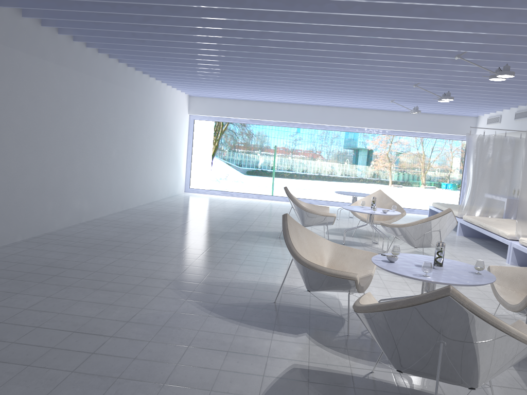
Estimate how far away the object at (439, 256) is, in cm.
318.3
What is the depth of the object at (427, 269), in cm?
294.1
